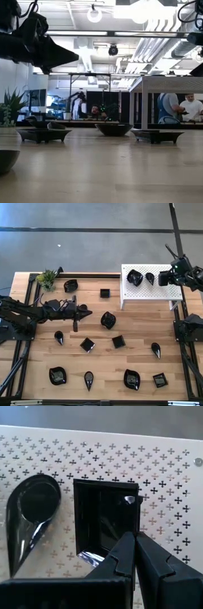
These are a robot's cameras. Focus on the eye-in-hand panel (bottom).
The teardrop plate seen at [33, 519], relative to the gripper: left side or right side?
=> left
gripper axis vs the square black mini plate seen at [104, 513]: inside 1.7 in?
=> yes
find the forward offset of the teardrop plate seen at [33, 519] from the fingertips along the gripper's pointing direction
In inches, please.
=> 2.1
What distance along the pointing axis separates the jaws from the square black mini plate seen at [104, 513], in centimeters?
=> 2.0
